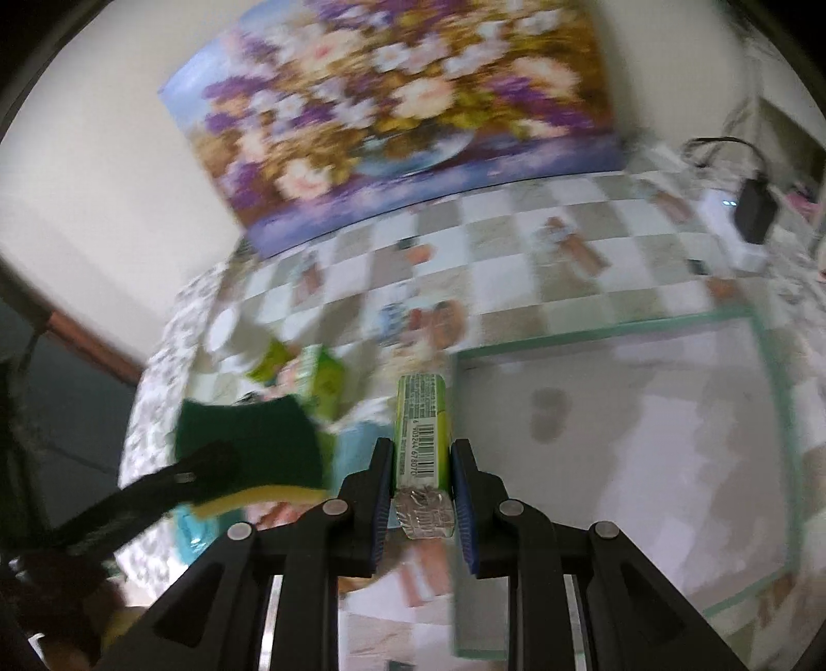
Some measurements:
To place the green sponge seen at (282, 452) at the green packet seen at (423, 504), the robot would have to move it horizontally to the right in the image.
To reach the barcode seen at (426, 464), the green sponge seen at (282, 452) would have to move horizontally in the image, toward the right.
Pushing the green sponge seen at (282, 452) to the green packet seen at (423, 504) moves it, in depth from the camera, closer
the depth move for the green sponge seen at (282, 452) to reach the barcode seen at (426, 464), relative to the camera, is closer
